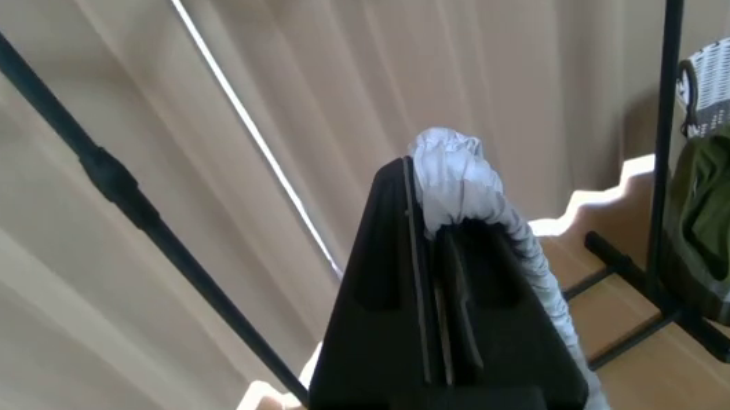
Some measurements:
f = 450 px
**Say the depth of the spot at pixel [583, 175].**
Maybe 1.122 m.

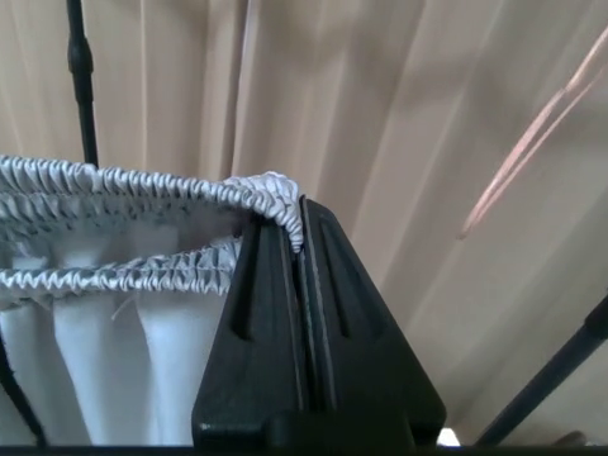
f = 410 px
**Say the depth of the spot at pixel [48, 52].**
Maybe 0.767 m.

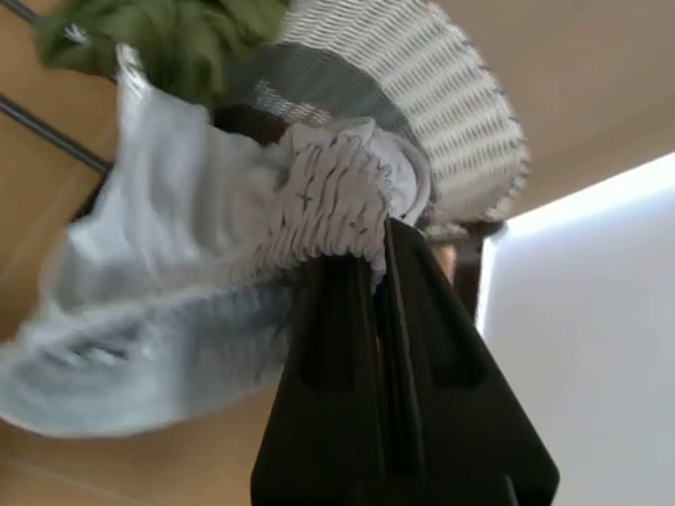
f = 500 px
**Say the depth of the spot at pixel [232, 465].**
Maybe 0.723 m.

